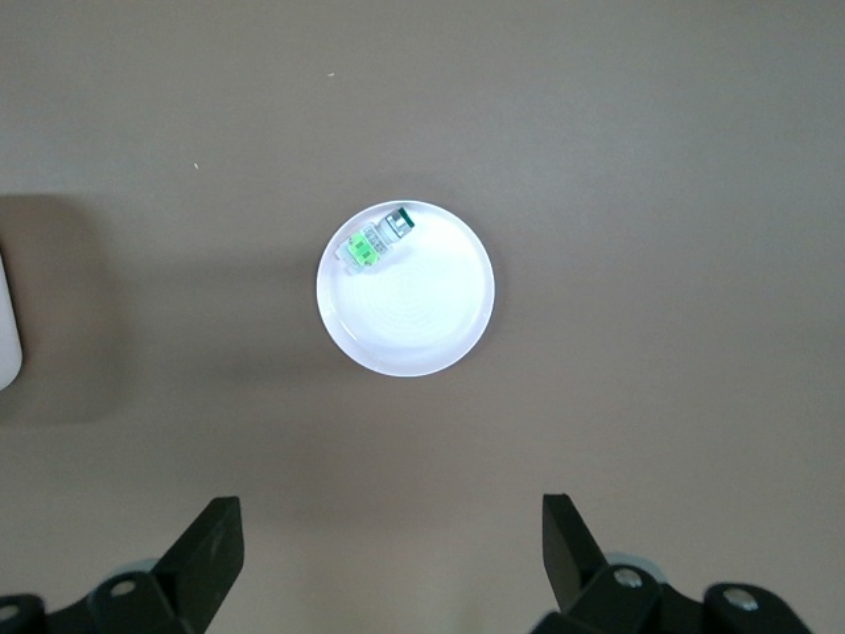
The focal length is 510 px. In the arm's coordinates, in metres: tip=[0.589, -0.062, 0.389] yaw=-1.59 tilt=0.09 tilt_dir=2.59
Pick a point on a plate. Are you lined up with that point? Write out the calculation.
Plate: at (409, 316)
Where the gripper would land: (428, 306)
Offset right in the picture ~ -0.019 m
Offset up in the picture ~ -0.010 m
Picture right, in the arm's axes = (cos(yaw), sin(yaw)) = (cos(-1.59), sin(-1.59)) = (-0.019, -1.000)
Picture up, in the arm's axes = (-sin(yaw), cos(yaw)) = (1.000, -0.019)
Move = offset right * picture right + offset up * picture up = -0.019 * (-0.019, -1.000) + (-0.010) * (1.000, -0.019) = (-0.010, 0.019) m
Goal = tip + move = (0.589, -0.062) + (-0.010, 0.019) = (0.579, -0.043) m
Distance to move = sqrt((-0.010)**2 + 0.019**2) = 0.021 m
Lined up (within 0.02 m)? 0.021 >= 0.02, so no
